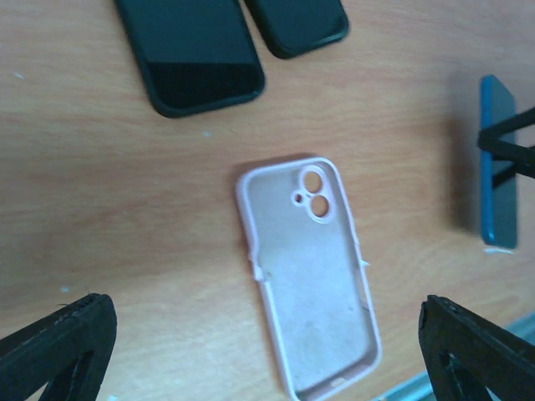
Q: Suppose the picture is rotated 180 degrees. Which side of the gripper would the blue-edged phone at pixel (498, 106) then be on, left or right?
A: left
Q: Which direction in the picture, right or left, would the blue-edged phone travel if it were pushed directly away from the gripper?
A: right
